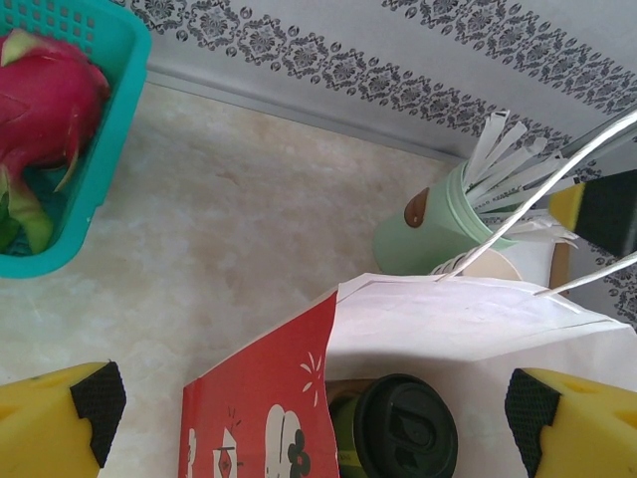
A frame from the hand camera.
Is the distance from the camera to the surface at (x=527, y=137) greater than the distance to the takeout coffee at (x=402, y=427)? yep
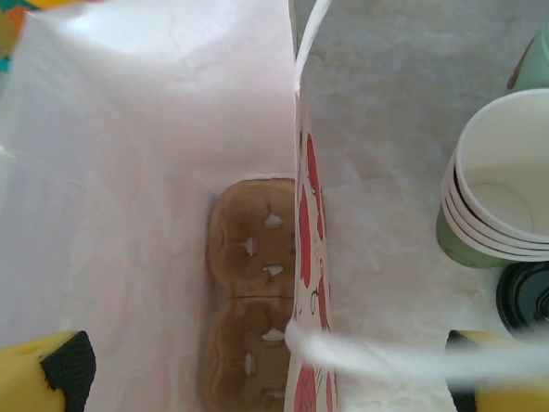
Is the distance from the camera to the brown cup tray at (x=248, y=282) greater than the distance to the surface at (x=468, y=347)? yep
